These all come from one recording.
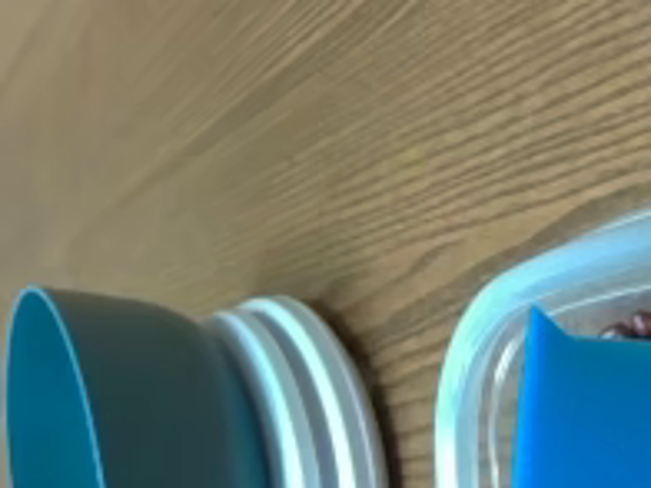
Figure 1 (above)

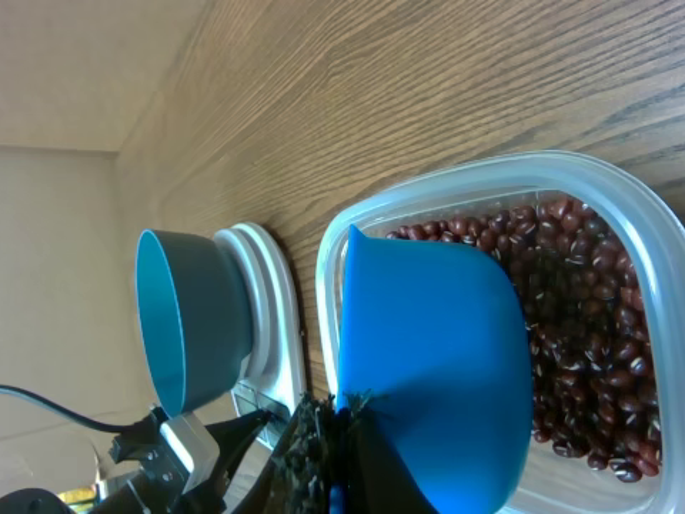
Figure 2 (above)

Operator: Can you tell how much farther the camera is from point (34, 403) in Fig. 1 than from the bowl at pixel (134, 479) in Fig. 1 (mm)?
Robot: Roughly 125mm farther from the camera.
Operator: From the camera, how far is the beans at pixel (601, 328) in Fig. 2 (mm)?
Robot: Roughly 145mm from the viewpoint.
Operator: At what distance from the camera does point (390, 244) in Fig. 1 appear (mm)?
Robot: It's roughly 395mm from the lens.
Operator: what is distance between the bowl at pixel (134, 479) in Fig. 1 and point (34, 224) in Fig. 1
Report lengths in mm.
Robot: Straight line: 596mm.
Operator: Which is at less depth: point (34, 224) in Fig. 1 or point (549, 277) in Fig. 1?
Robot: Point (549, 277) in Fig. 1 is closest.
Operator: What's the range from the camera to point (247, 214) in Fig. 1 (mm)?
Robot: Somewhere near 518mm.
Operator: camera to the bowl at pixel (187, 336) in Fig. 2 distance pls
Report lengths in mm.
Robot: 338mm, roughly.
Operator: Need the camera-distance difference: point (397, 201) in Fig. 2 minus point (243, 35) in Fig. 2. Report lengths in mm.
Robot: Looks like -270mm.
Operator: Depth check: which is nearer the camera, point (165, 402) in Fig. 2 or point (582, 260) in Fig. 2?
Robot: Point (582, 260) in Fig. 2, I think.
